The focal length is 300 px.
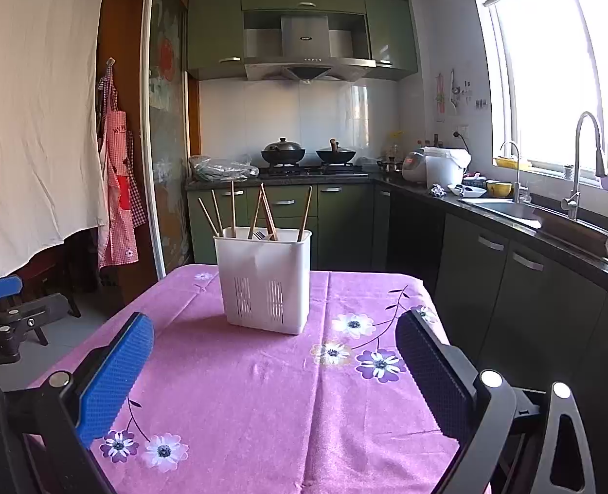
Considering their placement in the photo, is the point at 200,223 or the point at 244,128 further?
the point at 244,128

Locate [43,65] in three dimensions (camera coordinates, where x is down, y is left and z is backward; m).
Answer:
(-0.716, 1.009, -0.672)

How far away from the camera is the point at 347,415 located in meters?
0.310

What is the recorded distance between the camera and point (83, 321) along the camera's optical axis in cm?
157.5

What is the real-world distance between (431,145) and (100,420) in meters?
2.363

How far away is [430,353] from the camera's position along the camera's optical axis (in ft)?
0.298

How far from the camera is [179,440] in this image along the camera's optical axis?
26.0 cm

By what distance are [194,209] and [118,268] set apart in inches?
27.08

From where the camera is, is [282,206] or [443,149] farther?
[282,206]

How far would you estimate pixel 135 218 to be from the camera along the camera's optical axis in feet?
4.312

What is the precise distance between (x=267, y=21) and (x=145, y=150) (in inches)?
60.93

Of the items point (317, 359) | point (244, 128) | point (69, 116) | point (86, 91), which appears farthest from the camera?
point (244, 128)

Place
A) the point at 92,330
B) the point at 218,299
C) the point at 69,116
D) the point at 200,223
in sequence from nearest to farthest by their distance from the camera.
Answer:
the point at 218,299, the point at 69,116, the point at 92,330, the point at 200,223

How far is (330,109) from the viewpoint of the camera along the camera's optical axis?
2341 mm

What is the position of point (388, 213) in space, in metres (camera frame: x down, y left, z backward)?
(-0.202, -0.524, -1.799)

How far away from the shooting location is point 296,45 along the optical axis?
1857 mm

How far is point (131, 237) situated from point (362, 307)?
1.219 meters

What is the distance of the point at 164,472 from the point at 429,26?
269.7 cm

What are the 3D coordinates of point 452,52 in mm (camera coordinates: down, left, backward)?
(-1308, -1075, -1563)

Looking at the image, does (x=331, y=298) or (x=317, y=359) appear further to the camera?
(x=331, y=298)

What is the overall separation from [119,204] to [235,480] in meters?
1.359

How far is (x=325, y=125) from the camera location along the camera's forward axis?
237.0cm

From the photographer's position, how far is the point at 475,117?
5.039 feet
